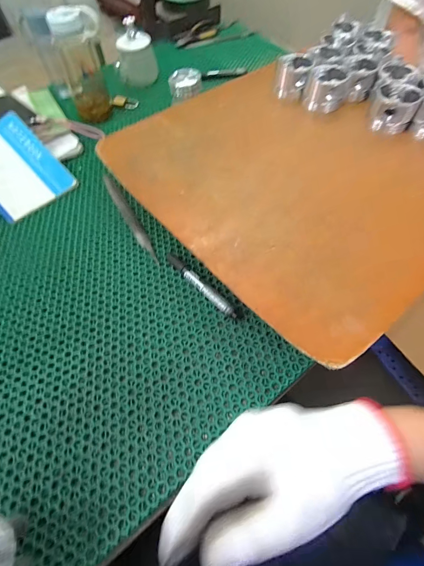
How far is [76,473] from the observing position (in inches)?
11.51

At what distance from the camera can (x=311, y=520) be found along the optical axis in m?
0.15

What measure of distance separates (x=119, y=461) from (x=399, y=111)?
0.64 meters

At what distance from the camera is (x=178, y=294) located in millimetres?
404

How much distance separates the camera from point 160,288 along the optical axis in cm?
41.0

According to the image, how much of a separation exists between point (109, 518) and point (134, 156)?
0.48 meters

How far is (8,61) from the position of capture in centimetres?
78.1

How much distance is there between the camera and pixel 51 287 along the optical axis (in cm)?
41.3

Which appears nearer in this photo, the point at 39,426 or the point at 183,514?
the point at 183,514

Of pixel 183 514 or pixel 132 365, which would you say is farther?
pixel 132 365

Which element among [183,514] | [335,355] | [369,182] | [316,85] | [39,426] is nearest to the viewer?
[183,514]

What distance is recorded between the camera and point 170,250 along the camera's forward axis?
0.44 metres

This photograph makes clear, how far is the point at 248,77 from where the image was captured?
541 mm

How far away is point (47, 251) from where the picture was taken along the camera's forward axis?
1.465 feet

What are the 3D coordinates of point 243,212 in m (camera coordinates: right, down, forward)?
(0.044, -0.099, 0.393)

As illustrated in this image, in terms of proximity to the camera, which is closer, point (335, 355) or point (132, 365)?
point (335, 355)

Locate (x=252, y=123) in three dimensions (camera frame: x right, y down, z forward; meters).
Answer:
(0.072, -0.284, 0.503)

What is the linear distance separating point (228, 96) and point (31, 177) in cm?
39.3

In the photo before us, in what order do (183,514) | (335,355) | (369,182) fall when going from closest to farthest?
(183,514)
(335,355)
(369,182)

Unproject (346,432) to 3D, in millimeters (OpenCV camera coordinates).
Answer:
(88, 98, 183)

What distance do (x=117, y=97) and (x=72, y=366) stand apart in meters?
0.63

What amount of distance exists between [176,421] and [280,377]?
5.34 inches

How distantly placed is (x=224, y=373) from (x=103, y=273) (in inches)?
9.21
